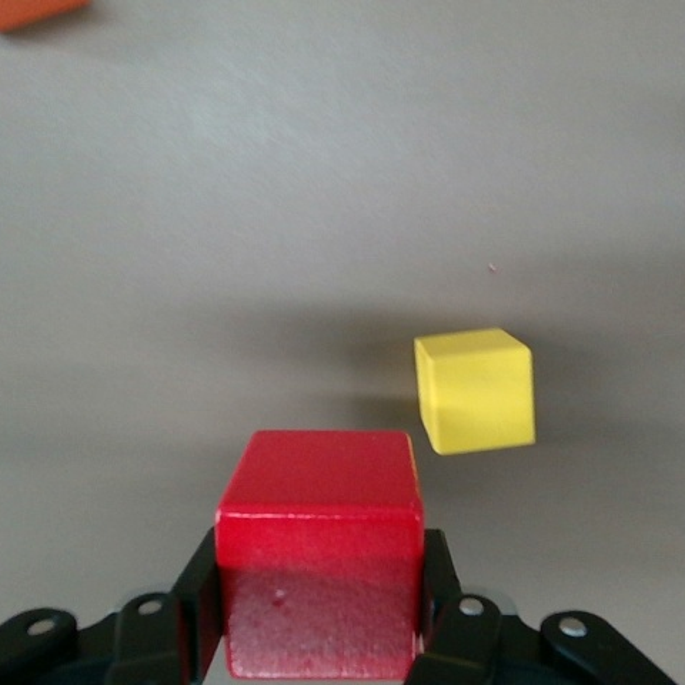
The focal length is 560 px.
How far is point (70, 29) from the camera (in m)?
0.26
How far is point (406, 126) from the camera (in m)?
0.28
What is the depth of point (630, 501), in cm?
33.6
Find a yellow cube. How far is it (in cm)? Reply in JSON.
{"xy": [474, 374], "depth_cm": 26.4}
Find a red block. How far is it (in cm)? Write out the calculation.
Location: (318, 517)
Opposite edges: (217, 555), (421, 555)
Size in pixels = 421 − 217 = 204 px
True size ≈ 5.1 cm
Depth = focal length × true size ÷ size in pixels = 560 × 5.1 ÷ 204 = 14.0 cm
